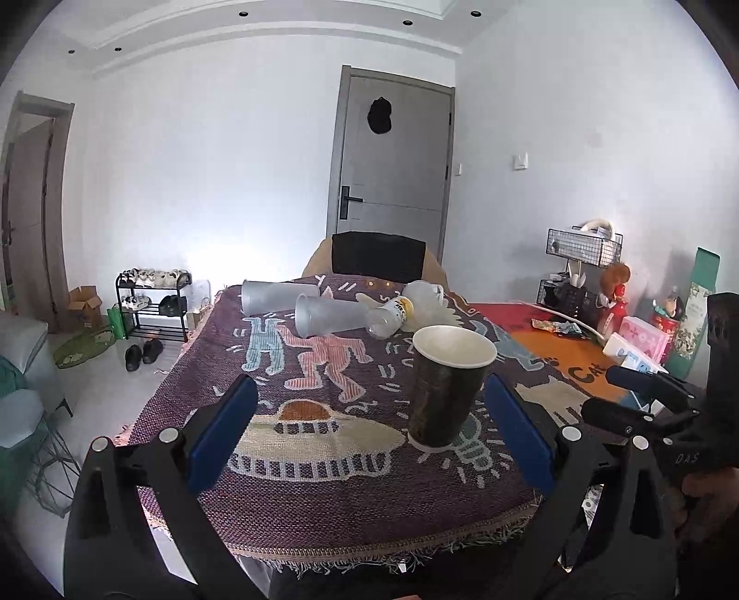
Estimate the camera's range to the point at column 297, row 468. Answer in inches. I'd say 9.9 inches.
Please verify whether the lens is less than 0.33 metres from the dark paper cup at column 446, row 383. Yes
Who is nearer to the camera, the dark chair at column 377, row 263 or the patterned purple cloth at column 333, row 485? The patterned purple cloth is closer to the camera.
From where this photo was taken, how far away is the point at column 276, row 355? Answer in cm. Somewhere near 46.8 centimetres.
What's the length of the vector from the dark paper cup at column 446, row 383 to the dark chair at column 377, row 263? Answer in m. Roughly 0.704 metres in a straight line.
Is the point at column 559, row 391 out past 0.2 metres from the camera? Yes
